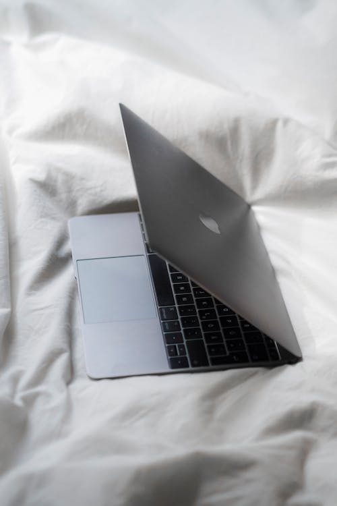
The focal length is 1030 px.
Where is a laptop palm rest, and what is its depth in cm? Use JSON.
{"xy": [115, 289], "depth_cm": 98.0}
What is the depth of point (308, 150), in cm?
106.0
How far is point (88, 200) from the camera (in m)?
1.06
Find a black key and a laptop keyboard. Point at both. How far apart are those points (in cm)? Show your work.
Black key: at (161, 280), depth ~ 99.5 cm
Laptop keyboard: at (203, 324), depth ~ 96.2 cm
Offset in the image plane ~ 5.7 cm
Depth offset = 99.5 - 96.2 = 3.3 cm
Straight-line distance = sqrt(offset in the image plane**2 + depth offset**2) = sqrt(5.7**2 + 3.3**2) = 6.6 cm
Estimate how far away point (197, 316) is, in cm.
97.0
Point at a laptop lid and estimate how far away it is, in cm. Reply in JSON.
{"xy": [205, 229], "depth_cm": 96.2}
